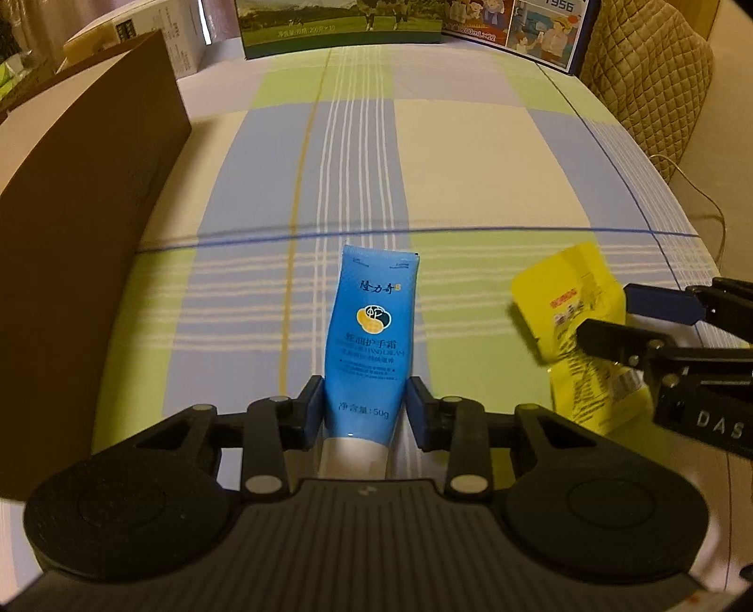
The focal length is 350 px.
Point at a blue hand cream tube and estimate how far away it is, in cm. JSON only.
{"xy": [372, 339], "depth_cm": 16.4}
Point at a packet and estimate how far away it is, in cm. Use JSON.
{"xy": [573, 319], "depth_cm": 16.4}
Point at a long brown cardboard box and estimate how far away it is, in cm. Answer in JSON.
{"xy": [79, 226], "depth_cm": 14.9}
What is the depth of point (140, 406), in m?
0.162
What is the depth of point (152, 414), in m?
0.160
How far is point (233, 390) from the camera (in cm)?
17.0
